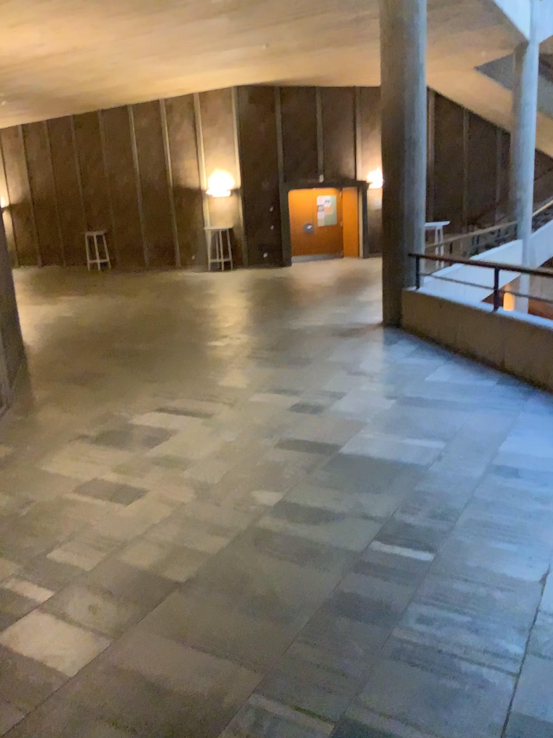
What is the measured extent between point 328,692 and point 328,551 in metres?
0.86

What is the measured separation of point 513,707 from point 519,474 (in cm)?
180

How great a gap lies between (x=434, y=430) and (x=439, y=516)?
1.24 m

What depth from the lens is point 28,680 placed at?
2172 mm

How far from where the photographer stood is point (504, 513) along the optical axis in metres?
3.17

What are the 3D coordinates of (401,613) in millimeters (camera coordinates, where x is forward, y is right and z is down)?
(2444, 487, 951)

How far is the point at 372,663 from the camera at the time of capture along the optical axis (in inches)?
86.4

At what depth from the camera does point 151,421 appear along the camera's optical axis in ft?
15.7

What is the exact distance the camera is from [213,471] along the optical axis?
385cm

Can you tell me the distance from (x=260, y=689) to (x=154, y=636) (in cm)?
50

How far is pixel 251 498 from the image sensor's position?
3470 millimetres

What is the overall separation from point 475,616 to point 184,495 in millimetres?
1736

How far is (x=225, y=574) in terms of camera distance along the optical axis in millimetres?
2763

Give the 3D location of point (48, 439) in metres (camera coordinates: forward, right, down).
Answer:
(4.56, -1.66, 0.52)

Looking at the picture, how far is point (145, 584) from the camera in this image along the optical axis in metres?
2.73

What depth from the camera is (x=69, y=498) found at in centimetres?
359

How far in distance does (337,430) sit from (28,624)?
248 centimetres

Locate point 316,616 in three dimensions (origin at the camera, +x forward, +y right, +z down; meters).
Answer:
(2.46, 0.16, 0.97)
